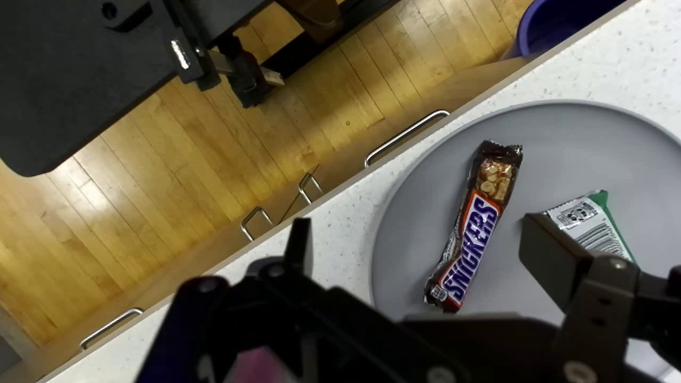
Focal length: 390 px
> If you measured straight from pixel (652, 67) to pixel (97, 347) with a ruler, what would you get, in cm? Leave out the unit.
51.4
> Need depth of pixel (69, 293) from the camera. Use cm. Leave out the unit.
134.5
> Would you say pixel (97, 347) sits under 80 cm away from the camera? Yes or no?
Yes
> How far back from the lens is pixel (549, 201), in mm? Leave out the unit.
296
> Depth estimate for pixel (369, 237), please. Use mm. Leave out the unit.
315
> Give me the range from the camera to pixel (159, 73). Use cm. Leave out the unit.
30.3
